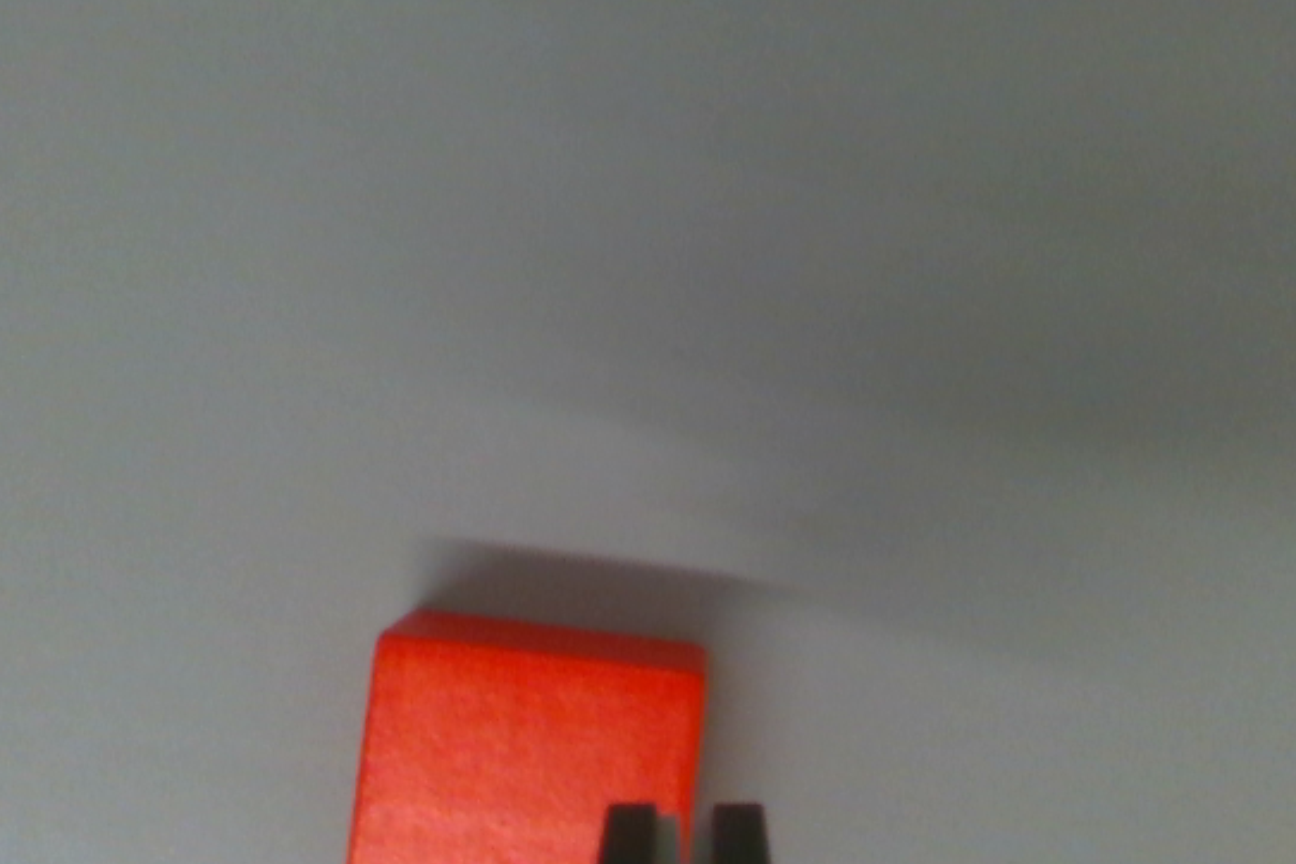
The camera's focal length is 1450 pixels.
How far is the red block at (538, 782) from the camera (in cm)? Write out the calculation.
Physical size: about 4.3 cm
Endpoints: (360, 760), (690, 801)
Apparent size = sqrt((690 - 360)^2 + (801 - 760)^2) = 333 px
Distance = focal length * physical size / apparent size = 1450 * 4.3 / 333 = 18.7 cm
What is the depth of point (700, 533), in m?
0.212
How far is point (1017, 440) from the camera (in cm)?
21.1
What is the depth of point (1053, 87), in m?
0.212
